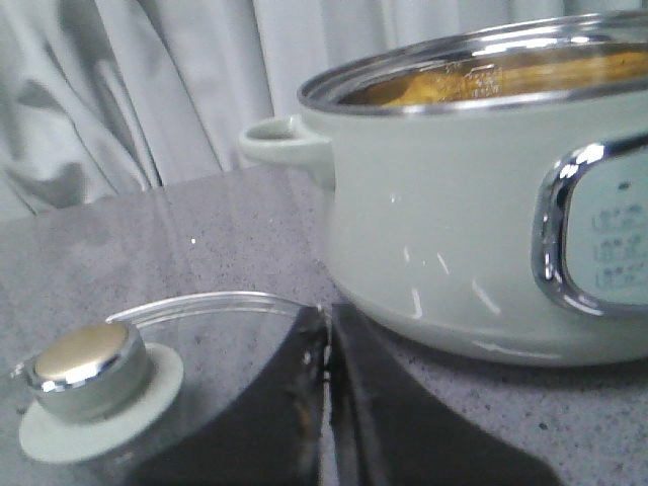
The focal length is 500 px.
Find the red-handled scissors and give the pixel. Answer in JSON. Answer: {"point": null}
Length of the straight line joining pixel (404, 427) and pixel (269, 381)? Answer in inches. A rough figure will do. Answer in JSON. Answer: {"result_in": 1}
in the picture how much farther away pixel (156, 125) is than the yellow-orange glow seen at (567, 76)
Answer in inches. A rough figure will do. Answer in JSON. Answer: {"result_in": 10}
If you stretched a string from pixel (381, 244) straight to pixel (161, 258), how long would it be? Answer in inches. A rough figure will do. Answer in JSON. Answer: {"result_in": 11}
